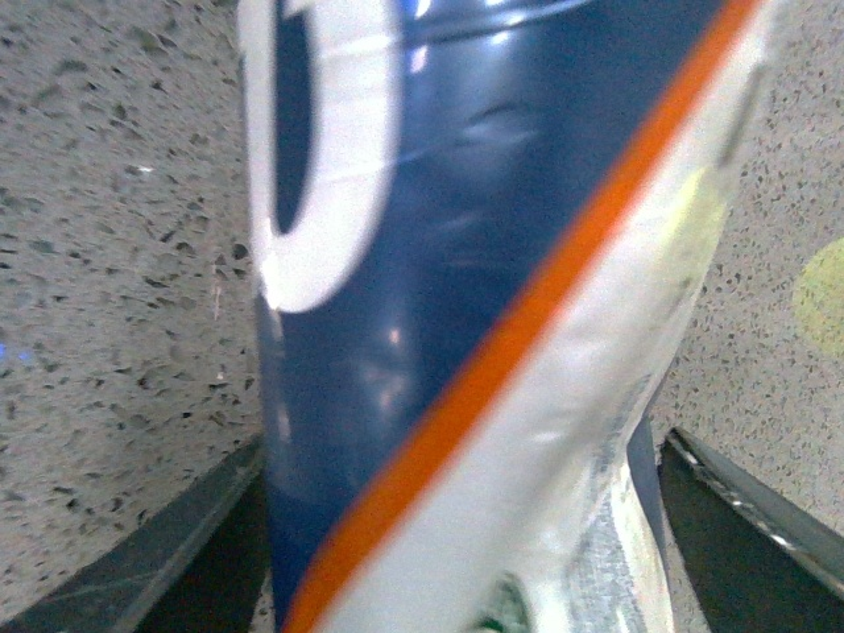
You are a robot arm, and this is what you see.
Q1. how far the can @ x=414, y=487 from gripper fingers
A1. About 0.8 inches straight-line.

